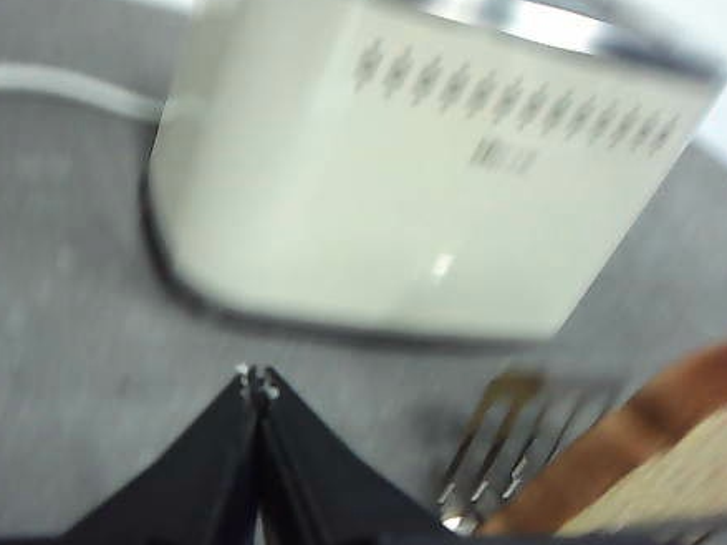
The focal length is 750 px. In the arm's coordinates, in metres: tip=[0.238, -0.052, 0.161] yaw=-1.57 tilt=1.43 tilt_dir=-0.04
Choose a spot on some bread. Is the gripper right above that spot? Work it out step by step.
Bread: pixel (684, 448)
Spot straight below the gripper: below the image
Offset right in the image ≈ 0.145 m
Offset up in the image ≈ 0.065 m
Image right, in the arm's axes = (cos(yaw), sin(yaw)) = (cos(-1.57), sin(-1.57)) = (0.001, -1.000)
Image up, in the arm's axes = (-sin(yaw), cos(yaw)) = (1.000, 0.001)
Move = offset right * image right + offset up * image up = 0.145 * (0.001, -1.000) + 0.065 * (1.000, 0.001) = (0.065, -0.145) m
Target = tip + move = (0.238, -0.052) + (0.065, -0.145) = (0.303, -0.197) m
Length of the move = sqrt(0.065^2 + (-0.145)^2) = 0.159 m
Lined up (within 0.02 m)? 0.159 >= 0.02, so no
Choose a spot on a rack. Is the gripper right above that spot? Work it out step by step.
Rack: pixel (509, 444)
Spot straight below the gripper: below the image
Offset right in the image ≈ 0.173 m
Offset up in the image ≈ 0.176 m
Image right, in the arm's axes = (cos(yaw), sin(yaw)) = (cos(-1.57), sin(-1.57)) = (0.001, -1.000)
Image up, in the arm's axes = (-sin(yaw), cos(yaw)) = (1.000, 0.001)
Move = offset right * image right + offset up * image up = 0.173 * (0.001, -1.000) + 0.176 * (1.000, 0.001) = (0.176, -0.173) m
Target = tip + move = (0.238, -0.052) + (0.176, -0.173) = (0.414, -0.225) m
Length of the move = sqrt(0.176^2 + (-0.173)^2) = 0.247 m
Lined up (within 0.02 m)? 0.247 >= 0.02, so no
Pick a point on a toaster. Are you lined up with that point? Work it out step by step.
Toaster: pixel (411, 174)
Spot straight below the gripper: below the image
Offset right in the image ≈ 0.077 m
Offset up in the image ≈ 0.198 m
Image right, in the arm's axes = (cos(yaw), sin(yaw)) = (cos(-1.57), sin(-1.57)) = (0.001, -1.000)
Image up, in the arm's axes = (-sin(yaw), cos(yaw)) = (1.000, 0.001)
Move = offset right * image right + offset up * image up = 0.077 * (0.001, -1.000) + 0.198 * (1.000, 0.001) = (0.198, -0.077) m
Target = tip + move = (0.238, -0.052) + (0.198, -0.077) = (0.436, -0.129) m
Length of the move = sqrt(0.198^2 + (-0.077)^2) = 0.212 m
Lined up (within 0.02 m)? 0.212 >= 0.02, so no
